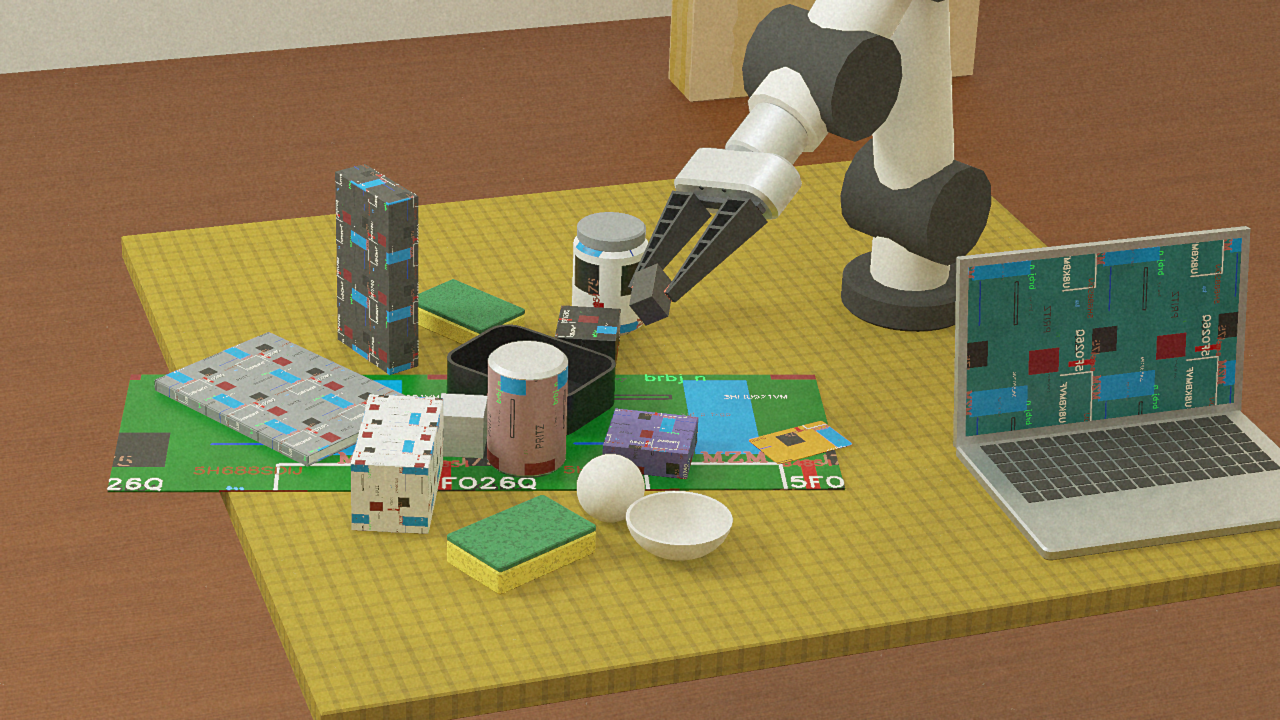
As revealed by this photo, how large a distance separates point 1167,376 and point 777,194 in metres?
0.428

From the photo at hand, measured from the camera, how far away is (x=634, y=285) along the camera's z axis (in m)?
2.661

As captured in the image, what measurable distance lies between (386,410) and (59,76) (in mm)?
2891

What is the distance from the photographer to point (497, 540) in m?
2.458

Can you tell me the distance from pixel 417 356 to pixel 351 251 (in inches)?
4.88

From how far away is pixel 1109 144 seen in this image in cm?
515.5

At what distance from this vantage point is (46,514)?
3830 millimetres

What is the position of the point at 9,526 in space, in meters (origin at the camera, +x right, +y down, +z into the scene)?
(-0.856, 0.226, 3.798)

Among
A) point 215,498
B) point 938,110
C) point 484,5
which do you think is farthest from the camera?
point 484,5

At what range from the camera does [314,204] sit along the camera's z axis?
478.8 centimetres

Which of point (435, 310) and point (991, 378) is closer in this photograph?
point (991, 378)

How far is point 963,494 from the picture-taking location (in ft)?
8.593

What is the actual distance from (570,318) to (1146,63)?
2961 mm

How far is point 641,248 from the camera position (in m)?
2.859

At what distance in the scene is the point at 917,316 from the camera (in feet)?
9.550

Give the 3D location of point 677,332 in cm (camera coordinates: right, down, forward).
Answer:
(3.9, -2.9, 290.2)

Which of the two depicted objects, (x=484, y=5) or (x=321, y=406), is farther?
(x=484, y=5)
